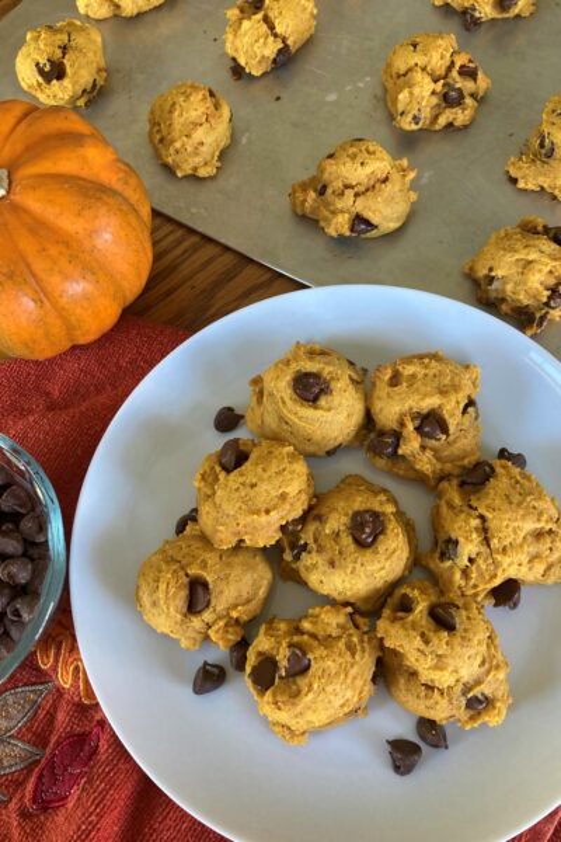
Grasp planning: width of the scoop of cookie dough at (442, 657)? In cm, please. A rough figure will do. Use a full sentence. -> Width-wise, the scoop of cookie dough at (442, 657) comes in at 5 centimeters.
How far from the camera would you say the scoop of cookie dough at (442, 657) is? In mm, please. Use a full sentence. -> The depth of the scoop of cookie dough at (442, 657) is 380 millimeters.
